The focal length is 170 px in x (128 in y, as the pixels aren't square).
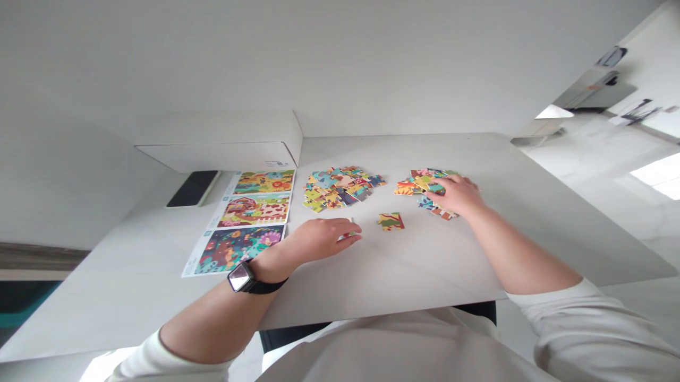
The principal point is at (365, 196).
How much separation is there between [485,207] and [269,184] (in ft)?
1.850

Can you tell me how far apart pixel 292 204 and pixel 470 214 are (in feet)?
1.406

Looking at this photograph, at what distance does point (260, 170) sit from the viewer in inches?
20.63

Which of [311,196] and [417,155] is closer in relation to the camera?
[311,196]

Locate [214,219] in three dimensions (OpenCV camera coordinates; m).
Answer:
(-0.375, 0.077, 0.414)

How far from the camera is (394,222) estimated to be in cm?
41.4

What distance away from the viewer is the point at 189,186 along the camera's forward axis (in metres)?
0.489

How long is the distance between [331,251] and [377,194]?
0.244 metres

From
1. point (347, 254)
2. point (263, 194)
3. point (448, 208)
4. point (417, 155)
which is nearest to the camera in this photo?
point (347, 254)

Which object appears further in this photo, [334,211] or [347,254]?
[334,211]

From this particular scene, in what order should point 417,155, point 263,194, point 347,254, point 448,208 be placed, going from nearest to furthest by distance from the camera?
point 347,254 → point 448,208 → point 263,194 → point 417,155

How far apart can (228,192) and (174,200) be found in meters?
0.140

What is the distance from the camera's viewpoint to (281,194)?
18.31 inches

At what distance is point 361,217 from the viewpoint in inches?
16.60

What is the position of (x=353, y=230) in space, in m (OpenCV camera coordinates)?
(-0.022, 0.088, 0.324)

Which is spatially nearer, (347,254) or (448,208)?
(347,254)

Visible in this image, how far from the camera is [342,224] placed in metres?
0.305

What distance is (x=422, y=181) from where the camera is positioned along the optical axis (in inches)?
19.13

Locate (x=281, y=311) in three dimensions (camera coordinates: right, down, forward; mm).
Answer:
(-146, 267, 292)

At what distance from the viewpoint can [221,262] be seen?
1.140ft

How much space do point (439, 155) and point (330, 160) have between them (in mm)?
391

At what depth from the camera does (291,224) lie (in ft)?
1.326

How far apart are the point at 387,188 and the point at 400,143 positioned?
12.11 inches
